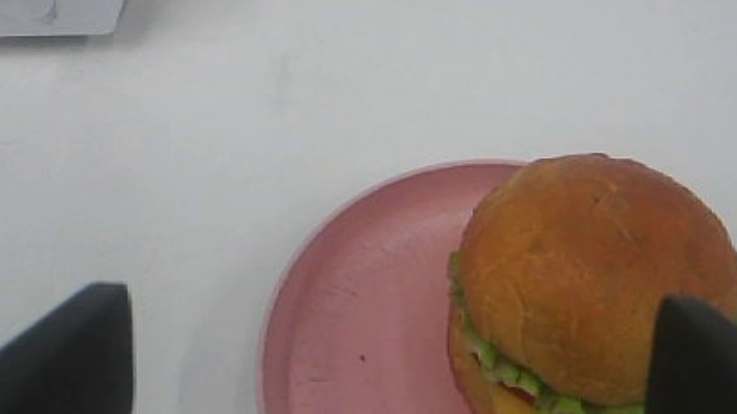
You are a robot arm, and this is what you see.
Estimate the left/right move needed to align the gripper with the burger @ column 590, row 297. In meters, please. 0.066 m to the right
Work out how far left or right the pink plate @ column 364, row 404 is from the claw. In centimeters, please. 1.2 cm to the left
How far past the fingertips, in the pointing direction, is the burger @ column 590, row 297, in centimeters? about 15.8 cm
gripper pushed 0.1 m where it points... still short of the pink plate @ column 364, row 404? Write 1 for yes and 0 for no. 1
